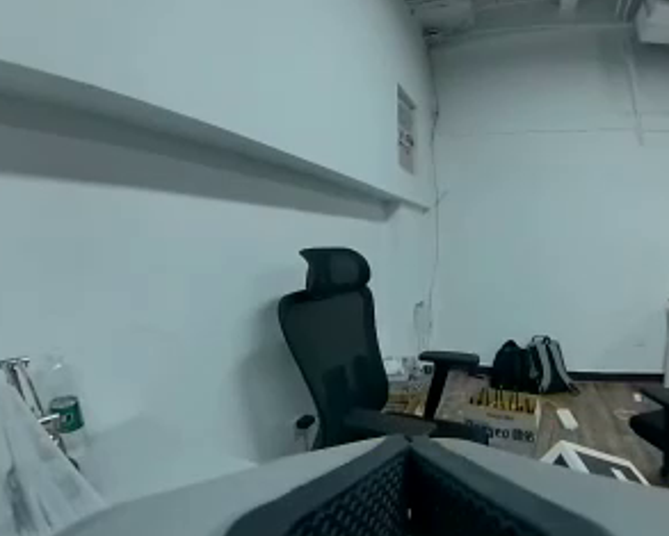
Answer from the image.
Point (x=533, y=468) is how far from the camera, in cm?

8 centimeters

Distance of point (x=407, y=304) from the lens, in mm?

2544 millimeters

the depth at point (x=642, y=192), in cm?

191 centimeters

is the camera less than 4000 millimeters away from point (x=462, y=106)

Yep

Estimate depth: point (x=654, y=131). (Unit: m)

1.83 meters

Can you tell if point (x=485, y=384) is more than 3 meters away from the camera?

Nope

